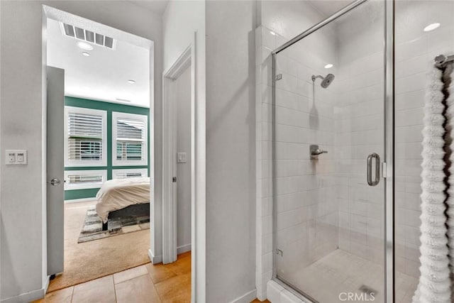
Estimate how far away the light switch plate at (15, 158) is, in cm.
149.7
